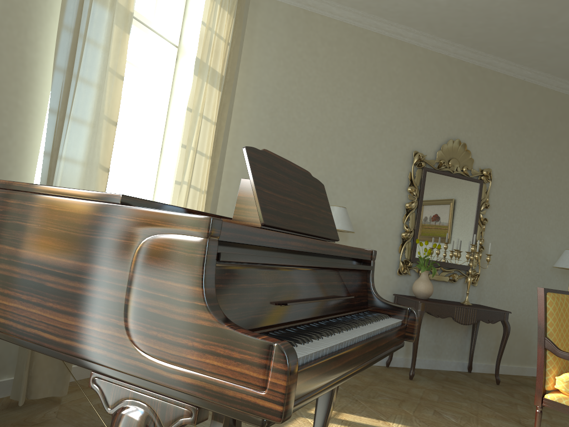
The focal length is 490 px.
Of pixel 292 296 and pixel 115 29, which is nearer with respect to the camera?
pixel 292 296

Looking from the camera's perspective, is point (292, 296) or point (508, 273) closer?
point (292, 296)

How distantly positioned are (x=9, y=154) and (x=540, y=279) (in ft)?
19.0

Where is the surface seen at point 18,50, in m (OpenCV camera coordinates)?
(-1.47, -0.90, 2.73)

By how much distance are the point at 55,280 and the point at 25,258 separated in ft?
0.46

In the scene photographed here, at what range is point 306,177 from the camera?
2.02 metres

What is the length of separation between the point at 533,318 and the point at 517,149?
2.05 meters

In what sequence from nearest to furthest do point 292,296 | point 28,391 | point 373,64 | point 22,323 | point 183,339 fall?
1. point 183,339
2. point 22,323
3. point 292,296
4. point 28,391
5. point 373,64

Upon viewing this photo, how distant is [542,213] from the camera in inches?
236

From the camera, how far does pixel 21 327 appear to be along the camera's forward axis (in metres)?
1.35

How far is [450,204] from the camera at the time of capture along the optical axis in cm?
550

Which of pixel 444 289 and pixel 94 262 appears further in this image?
pixel 444 289

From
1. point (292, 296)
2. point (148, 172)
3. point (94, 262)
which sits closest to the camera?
point (94, 262)

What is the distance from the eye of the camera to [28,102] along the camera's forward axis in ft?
9.24

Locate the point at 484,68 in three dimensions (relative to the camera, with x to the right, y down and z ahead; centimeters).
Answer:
(232, -169, 573)

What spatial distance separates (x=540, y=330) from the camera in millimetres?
3321

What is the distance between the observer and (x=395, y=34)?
5297mm

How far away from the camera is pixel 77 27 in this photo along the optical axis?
2.80 m

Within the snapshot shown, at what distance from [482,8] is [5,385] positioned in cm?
490

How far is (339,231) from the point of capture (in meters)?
4.90

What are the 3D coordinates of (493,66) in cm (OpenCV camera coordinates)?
(243, -171, 574)

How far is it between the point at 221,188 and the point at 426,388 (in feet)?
8.74

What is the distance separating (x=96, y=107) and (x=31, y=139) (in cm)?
42
